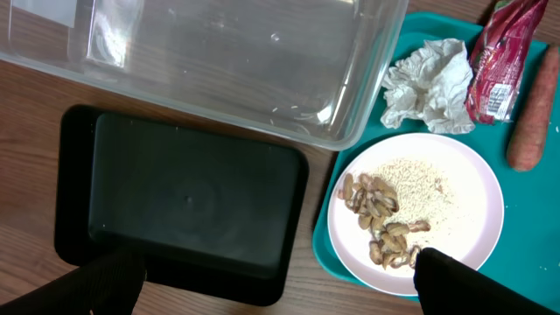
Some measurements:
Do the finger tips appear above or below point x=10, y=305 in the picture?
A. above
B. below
A. above
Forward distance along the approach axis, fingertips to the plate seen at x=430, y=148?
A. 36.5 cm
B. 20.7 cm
B. 20.7 cm
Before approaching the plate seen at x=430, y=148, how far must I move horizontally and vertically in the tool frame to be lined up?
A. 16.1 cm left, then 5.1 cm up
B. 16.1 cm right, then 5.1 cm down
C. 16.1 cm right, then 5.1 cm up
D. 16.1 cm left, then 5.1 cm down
B. 16.1 cm right, then 5.1 cm down
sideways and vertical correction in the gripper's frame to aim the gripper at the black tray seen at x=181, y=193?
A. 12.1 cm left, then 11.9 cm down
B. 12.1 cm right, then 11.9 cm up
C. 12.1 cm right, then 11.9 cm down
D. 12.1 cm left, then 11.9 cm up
A. 12.1 cm left, then 11.9 cm down
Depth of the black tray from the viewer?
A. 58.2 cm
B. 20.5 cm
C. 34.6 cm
C. 34.6 cm
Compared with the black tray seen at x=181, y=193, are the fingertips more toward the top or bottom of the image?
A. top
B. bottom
B. bottom
